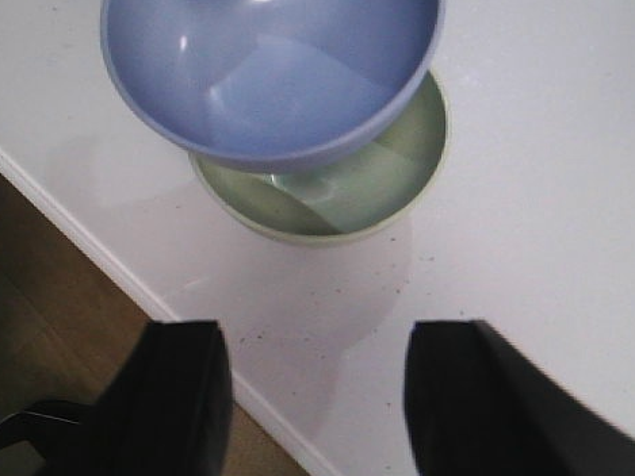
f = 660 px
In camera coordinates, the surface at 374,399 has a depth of 344 millimeters.
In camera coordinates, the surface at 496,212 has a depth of 383 millimeters.
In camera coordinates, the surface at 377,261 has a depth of 370 millimeters.
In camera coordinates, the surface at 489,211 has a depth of 383 millimeters.
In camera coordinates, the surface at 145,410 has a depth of 91 millimeters.
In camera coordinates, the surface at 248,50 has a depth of 313 millimeters.
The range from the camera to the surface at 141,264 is 367 millimeters.
